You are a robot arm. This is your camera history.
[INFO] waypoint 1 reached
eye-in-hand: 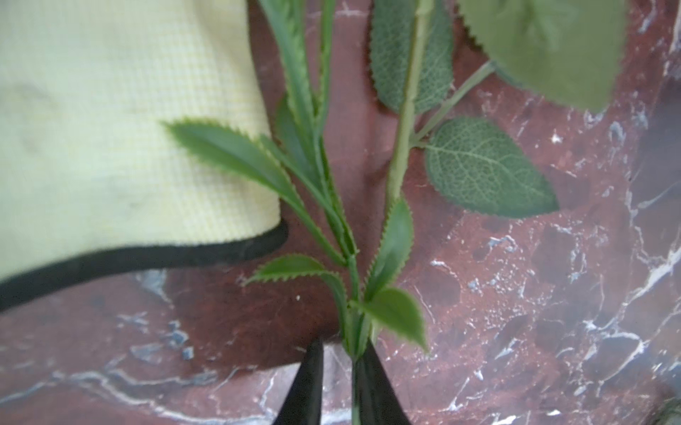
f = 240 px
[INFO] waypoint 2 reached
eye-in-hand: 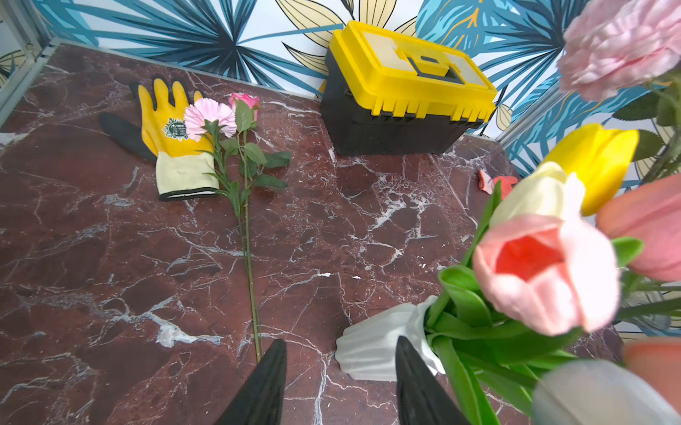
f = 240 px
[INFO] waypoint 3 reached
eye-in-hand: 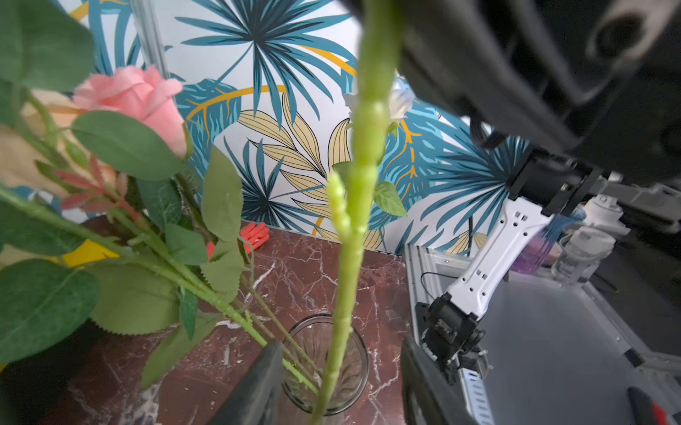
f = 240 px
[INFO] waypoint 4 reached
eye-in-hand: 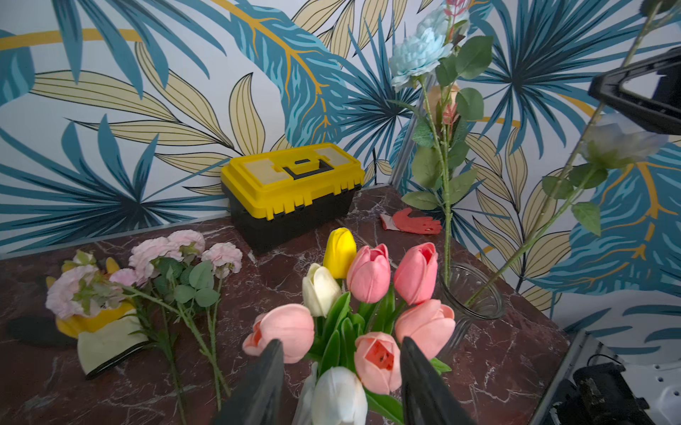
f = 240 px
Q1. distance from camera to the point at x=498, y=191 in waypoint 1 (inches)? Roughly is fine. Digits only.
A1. 3

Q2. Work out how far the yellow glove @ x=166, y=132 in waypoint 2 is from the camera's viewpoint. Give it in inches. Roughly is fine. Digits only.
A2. 15

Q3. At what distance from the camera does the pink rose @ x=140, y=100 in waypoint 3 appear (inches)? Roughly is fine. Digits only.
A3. 5

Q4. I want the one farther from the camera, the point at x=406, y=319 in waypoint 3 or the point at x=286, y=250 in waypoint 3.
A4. point at x=286, y=250 in waypoint 3

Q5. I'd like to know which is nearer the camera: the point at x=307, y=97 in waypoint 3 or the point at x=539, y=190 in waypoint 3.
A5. point at x=539, y=190 in waypoint 3

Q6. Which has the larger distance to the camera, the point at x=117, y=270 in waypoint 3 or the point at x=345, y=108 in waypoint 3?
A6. point at x=345, y=108 in waypoint 3

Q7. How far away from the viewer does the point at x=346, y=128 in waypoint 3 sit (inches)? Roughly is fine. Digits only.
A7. 24

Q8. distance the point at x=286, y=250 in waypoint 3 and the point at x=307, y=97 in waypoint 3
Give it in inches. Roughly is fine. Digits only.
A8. 15

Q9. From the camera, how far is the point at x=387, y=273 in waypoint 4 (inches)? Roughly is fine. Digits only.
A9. 7

